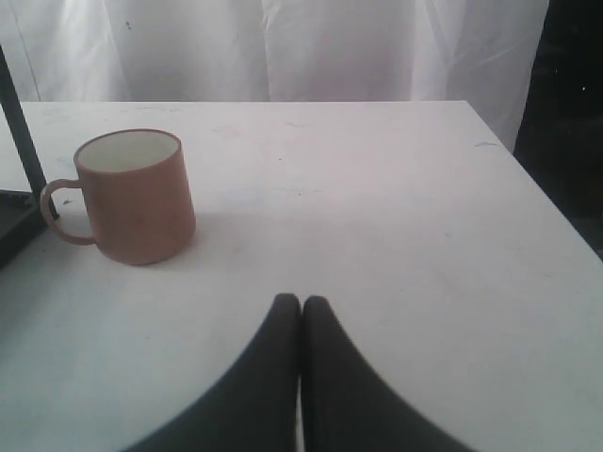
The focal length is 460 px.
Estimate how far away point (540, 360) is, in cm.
31.0
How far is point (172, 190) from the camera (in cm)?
37.2
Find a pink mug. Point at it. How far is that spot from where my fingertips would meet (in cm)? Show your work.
Where the fingertips would meet: at (298, 329), depth: about 12.0 cm
Pink mug: at (132, 196), depth: about 35.2 cm
Ahead = object depth - fingertip depth = 35.2 - 12.0 = 23.2 cm
Right of the fingertips: about -12.6 cm
Down from the fingertips: about -4.0 cm
Distance = sqrt(ahead^2 + right^2 + down^2) = sqrt(23.2^2 + (-12.6)^2 + (-4.0)^2) = 26.7 cm
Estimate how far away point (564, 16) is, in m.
0.918
